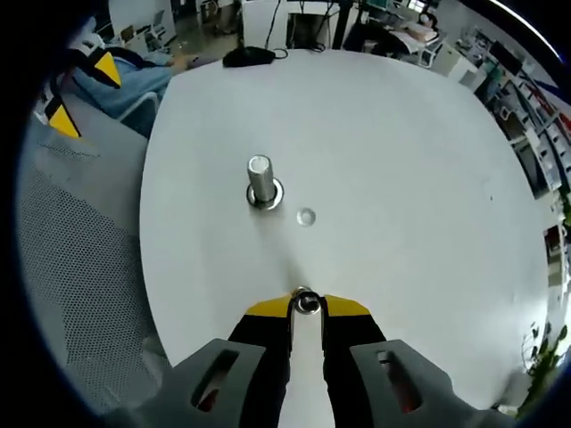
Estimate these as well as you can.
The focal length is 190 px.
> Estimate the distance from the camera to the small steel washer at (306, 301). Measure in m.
0.122 m
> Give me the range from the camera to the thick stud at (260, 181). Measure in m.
0.146 m
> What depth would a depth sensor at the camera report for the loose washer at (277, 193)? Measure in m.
0.184 m
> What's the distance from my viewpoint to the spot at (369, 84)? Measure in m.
0.302 m
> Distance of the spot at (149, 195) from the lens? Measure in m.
0.189 m
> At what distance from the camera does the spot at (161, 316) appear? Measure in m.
0.145 m
